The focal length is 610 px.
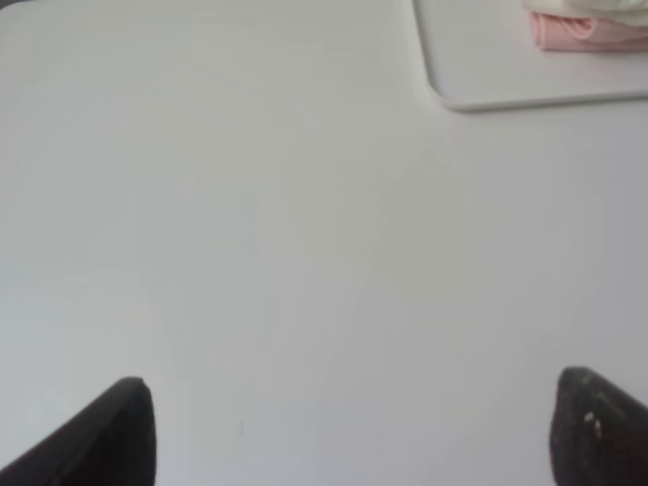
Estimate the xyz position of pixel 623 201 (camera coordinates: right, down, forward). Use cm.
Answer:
(23.7, -3.0, 49.1)

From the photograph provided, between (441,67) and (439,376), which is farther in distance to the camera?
(441,67)

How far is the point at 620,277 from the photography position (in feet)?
1.49

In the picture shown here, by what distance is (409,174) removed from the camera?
0.51 m

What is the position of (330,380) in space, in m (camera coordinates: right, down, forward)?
(0.005, 0.096, 0.422)

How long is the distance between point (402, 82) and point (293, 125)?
11.1 centimetres

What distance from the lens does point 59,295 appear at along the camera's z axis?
462 millimetres

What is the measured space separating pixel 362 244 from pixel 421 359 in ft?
0.33

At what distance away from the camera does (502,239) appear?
1.559ft

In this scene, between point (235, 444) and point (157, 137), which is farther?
point (157, 137)

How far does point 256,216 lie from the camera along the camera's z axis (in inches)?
19.44

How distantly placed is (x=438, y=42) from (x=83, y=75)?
336mm

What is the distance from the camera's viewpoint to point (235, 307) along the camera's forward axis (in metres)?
0.45

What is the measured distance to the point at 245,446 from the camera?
40.1 cm

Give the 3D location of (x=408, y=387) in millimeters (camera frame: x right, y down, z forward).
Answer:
(58, 99, 417)

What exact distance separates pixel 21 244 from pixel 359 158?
0.28m

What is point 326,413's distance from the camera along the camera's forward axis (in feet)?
1.34

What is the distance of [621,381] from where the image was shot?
415mm

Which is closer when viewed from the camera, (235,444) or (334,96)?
(235,444)

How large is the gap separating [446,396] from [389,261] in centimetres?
10.9

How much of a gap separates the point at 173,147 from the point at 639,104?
40.8cm
